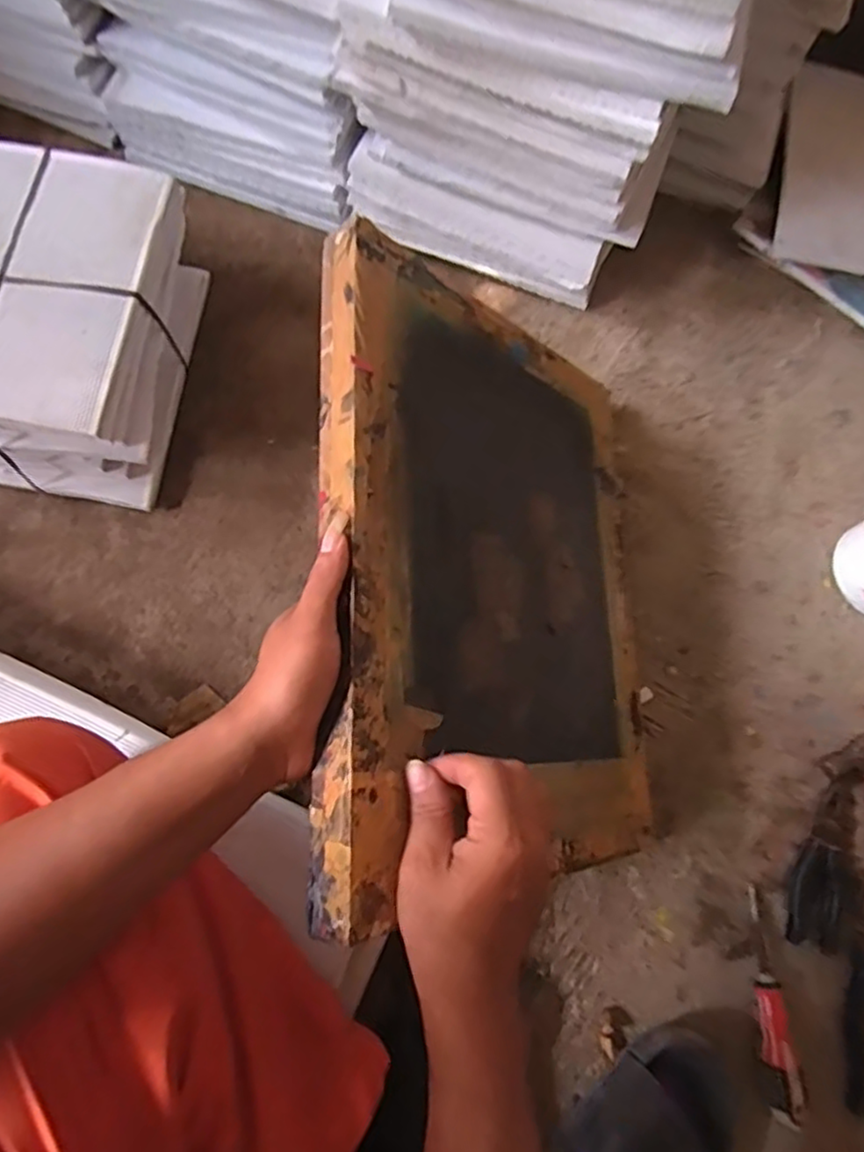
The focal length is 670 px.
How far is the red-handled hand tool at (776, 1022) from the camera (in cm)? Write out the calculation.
Opposite edges: (749, 886), (802, 1123)
Actual span parallel to the image plane ≈ 21.3 cm
Apparent span = sqrt((802 - 749)^2 + (1123 - 886)^2) = 243 px
Depth = focal length * actual span / apparent span = 670 * 21.3 / 243 = 58.7 cm
